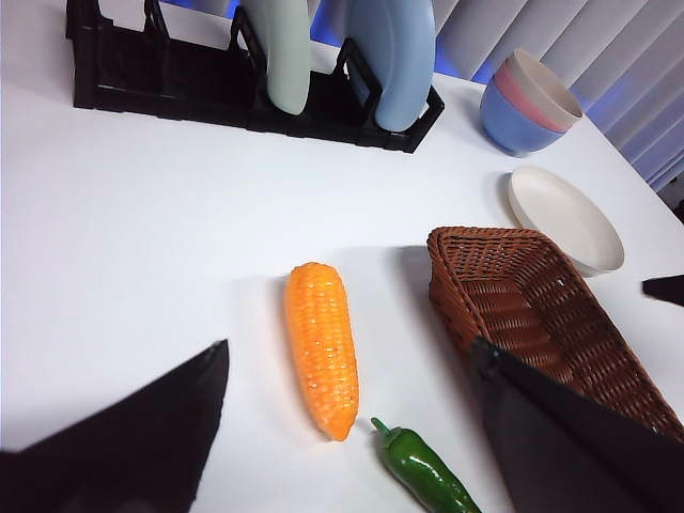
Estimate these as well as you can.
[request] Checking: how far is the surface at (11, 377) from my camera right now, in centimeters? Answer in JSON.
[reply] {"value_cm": 28.6}
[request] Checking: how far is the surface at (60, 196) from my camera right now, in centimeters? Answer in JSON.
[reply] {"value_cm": 37.6}
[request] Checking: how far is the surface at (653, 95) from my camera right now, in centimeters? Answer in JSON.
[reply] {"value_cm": 132.4}
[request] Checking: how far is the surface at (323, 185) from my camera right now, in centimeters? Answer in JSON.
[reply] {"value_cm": 53.0}
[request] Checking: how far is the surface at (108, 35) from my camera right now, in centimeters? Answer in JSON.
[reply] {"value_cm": 48.4}
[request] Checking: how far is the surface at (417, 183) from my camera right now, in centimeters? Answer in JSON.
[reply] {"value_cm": 61.7}
